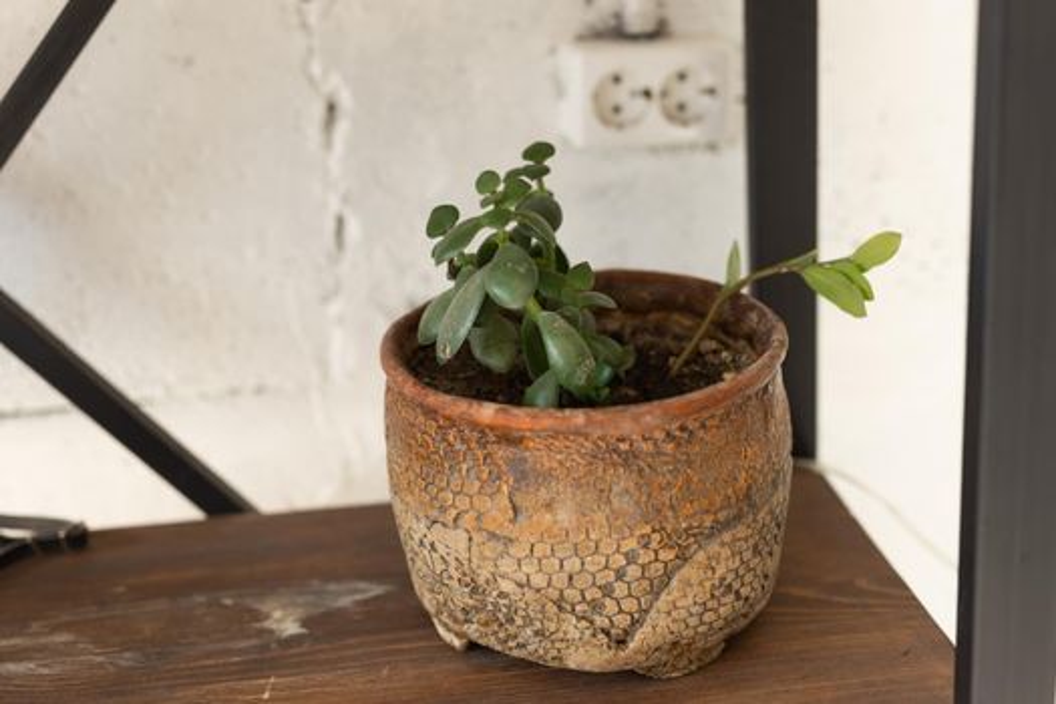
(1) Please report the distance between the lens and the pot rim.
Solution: About 0.865 m.
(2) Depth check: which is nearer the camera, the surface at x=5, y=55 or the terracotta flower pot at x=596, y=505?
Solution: The terracotta flower pot at x=596, y=505.
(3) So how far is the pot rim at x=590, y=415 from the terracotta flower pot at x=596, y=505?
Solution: About 0.040 m.
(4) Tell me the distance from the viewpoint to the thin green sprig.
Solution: About 0.904 m.
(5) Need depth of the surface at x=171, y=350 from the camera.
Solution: About 1.196 m.
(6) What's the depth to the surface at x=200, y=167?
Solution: About 1.152 m.
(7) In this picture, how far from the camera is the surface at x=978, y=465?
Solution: About 0.809 m.
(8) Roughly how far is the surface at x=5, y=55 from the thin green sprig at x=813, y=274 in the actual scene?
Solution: About 0.469 m.
